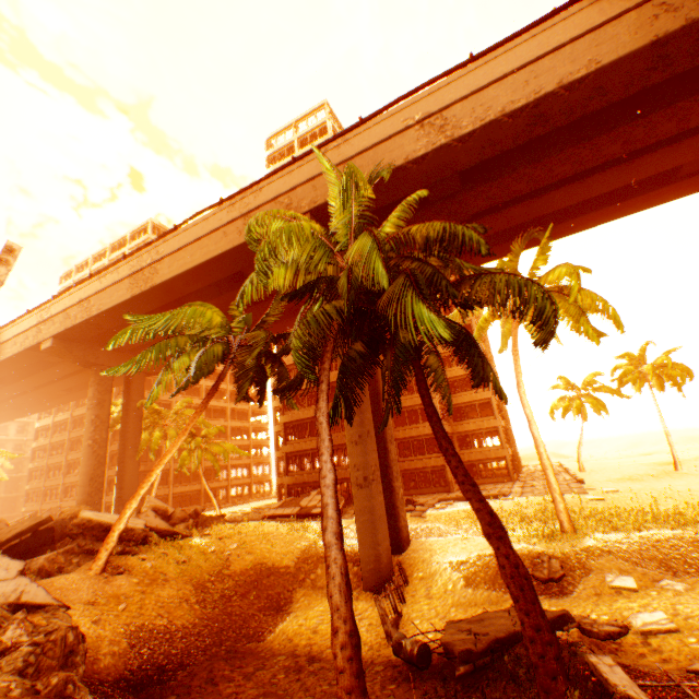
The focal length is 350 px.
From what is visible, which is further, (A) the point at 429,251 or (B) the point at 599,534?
(B) the point at 599,534

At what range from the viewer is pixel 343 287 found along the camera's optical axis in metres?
8.67

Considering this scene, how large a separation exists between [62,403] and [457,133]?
5497 cm

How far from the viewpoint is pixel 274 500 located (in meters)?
50.3

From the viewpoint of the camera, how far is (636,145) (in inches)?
633

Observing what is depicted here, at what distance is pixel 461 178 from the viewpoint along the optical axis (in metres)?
17.7

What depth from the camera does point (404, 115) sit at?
51.2 ft

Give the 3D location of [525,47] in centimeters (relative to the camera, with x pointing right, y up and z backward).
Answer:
(686, 1175, -1359)

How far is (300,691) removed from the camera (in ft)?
28.5

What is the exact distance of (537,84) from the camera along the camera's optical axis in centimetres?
1330

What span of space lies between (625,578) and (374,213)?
762 inches

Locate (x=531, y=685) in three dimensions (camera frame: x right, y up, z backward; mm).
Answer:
(3421, -6317, -6574)

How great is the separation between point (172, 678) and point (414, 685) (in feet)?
21.7

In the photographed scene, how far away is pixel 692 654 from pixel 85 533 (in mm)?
20343

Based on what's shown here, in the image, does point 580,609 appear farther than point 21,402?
No

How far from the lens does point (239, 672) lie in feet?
33.1

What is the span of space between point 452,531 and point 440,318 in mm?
18409

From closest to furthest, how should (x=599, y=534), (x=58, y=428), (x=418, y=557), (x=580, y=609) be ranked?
(x=580, y=609)
(x=599, y=534)
(x=418, y=557)
(x=58, y=428)

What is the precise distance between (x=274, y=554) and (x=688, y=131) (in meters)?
28.3

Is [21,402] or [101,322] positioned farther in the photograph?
[21,402]

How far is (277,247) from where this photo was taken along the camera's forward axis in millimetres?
7926

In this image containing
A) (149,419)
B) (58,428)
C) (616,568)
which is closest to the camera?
(616,568)

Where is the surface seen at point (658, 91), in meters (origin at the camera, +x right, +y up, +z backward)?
(12.84, 10.75, -14.54)
